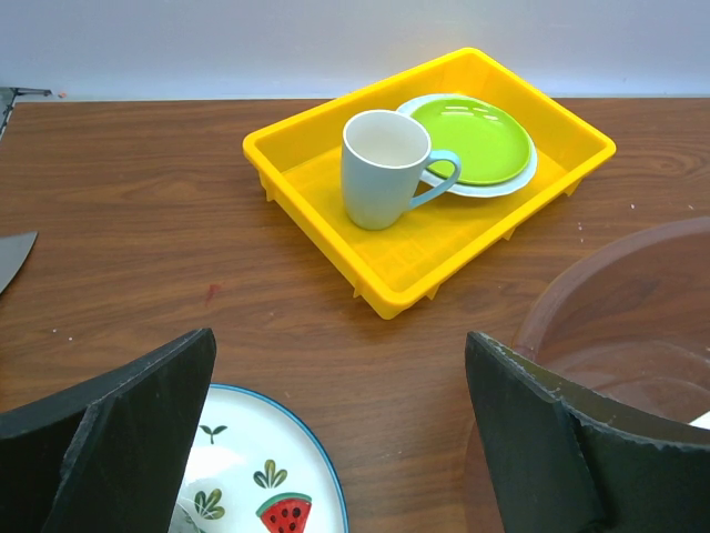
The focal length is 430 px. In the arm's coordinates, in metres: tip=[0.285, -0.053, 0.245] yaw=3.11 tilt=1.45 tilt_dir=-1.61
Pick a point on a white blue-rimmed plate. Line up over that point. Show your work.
White blue-rimmed plate: pixel (260, 472)
Where the gripper would land: (322, 453)
Gap right in the picture ≈ -0.041 m
Gap up in the picture ≈ -0.010 m
Picture right, in the arm's axes = (cos(yaw), sin(yaw)) = (cos(3.11), sin(3.11)) = (-1.000, 0.032)
Picture up, in the arm's axes = (-sin(yaw), cos(yaw)) = (-0.032, -1.000)
Move = gap right × picture right + gap up × picture up = -0.041 × (-1.000, 0.032) + (-0.010) × (-0.032, -1.000) = (0.041, 0.009) m
Target = tip + move = (0.285, -0.053) + (0.041, 0.009) = (0.326, -0.044) m
Distance to move = √(0.041² + 0.009²) = 0.042 m
Lined up already (within 0.02 m)? 0.042 ≥ 0.02, so no
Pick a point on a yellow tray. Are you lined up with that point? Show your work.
Yellow tray: pixel (395, 265)
Where the gripper would land: (322, 453)
Gap right in the picture ≈ 0.068 m
Gap up in the picture ≈ 0.197 m
Picture right, in the arm's axes = (cos(yaw), sin(yaw)) = (cos(3.11), sin(3.11)) = (-1.000, 0.032)
Picture up, in the arm's axes = (-sin(yaw), cos(yaw)) = (-0.032, -1.000)
Move = gap right × picture right + gap up × picture up = 0.068 × (-1.000, 0.032) + 0.197 × (-0.032, -1.000) = (-0.074, -0.195) m
Target = tip + move = (0.285, -0.053) + (-0.074, -0.195) = (0.211, -0.248) m
Distance to move = √((-0.074)² + (-0.195)²) = 0.209 m
Lined up (within 0.02 m)? 0.209 ≥ 0.02, so no
